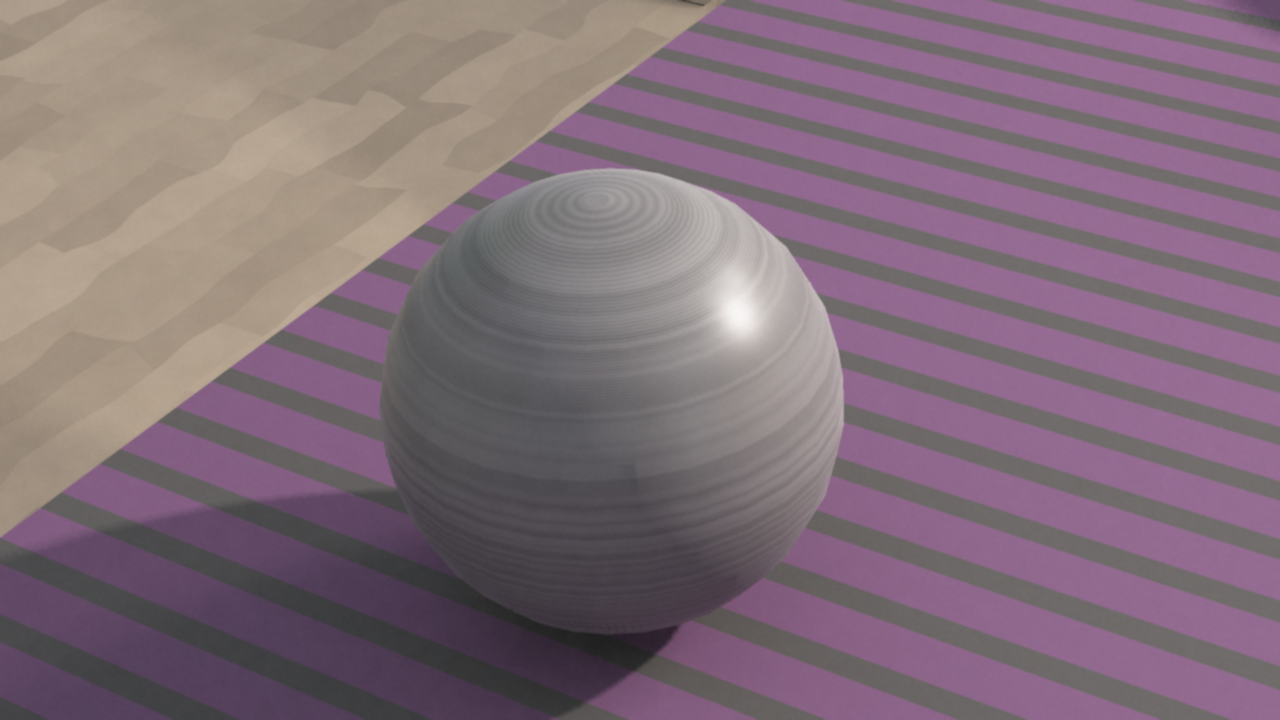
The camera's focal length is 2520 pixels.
In the actual world, the spot at (439, 569) is how far from the spot at (710, 236), in m? Digits only.
=> 0.08
Range to the spot at (439, 569), in m? Digits only.
=> 0.39
Find the depth of the spot at (710, 236). Use m. Digits only.
=> 0.34
Camera-to-ball at (611, 401) range, in m? Digits only.
=> 0.33
Pick the nearer of the spot at (610, 503) and the spot at (909, 381).
=> spot at (610, 503)
